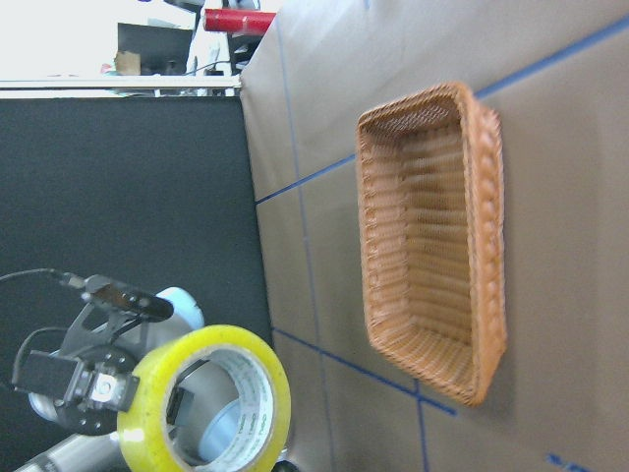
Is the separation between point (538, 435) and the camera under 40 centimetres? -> No
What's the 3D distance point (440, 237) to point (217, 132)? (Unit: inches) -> 40.0 inches
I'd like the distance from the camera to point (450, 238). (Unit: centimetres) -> 58.3 centimetres
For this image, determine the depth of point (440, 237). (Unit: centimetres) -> 60.1 centimetres
